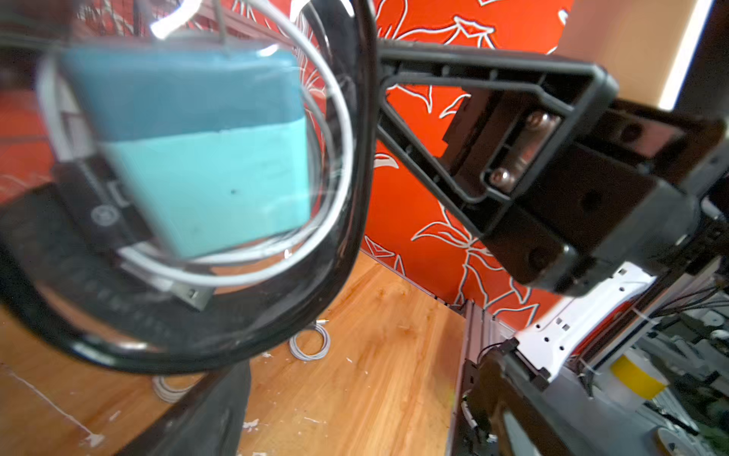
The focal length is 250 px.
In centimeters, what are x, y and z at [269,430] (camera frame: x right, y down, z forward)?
(-12.2, 24.0, 31.1)

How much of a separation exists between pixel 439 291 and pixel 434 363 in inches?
10.94

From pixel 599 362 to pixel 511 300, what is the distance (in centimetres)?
20.9

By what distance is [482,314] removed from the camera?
68.3 cm

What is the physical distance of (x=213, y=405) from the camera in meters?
0.072

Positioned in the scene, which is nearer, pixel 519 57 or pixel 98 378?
pixel 519 57

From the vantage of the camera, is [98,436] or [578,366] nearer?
[98,436]

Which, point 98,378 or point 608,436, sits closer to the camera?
point 98,378

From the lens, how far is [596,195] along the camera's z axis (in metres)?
0.090

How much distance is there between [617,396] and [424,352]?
47.9cm

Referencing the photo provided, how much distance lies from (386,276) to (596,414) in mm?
510

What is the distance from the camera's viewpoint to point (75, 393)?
27.8 centimetres

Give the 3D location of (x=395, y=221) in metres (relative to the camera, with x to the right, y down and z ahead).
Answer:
(0.080, 0.002, 0.749)

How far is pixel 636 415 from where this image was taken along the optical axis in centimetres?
57.2

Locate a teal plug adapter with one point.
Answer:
[198,158]

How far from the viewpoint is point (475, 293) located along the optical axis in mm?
708

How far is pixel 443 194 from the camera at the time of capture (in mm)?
106

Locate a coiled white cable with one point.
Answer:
(310, 341)

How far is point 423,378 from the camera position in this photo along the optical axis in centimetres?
45.5
